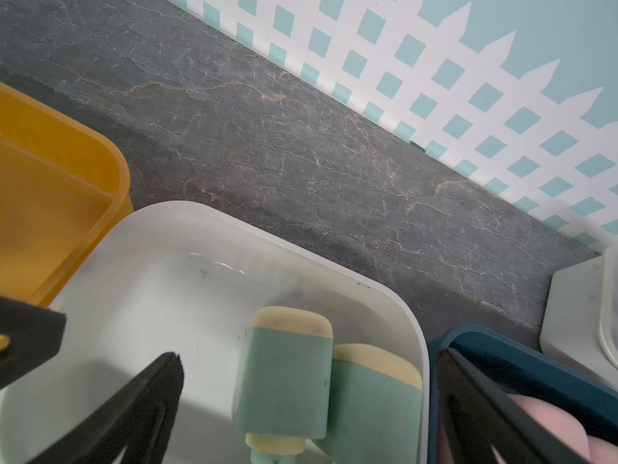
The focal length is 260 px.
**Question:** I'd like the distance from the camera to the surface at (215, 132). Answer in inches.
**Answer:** 12.0 inches

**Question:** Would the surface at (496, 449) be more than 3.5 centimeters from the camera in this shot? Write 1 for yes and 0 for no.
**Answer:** 1

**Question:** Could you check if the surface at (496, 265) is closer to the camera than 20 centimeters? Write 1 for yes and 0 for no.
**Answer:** 0

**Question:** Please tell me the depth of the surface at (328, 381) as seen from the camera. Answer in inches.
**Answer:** 6.3 inches

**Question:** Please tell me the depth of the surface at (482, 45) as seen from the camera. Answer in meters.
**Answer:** 0.311 meters

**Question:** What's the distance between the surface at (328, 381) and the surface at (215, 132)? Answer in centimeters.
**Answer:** 27.3 centimeters

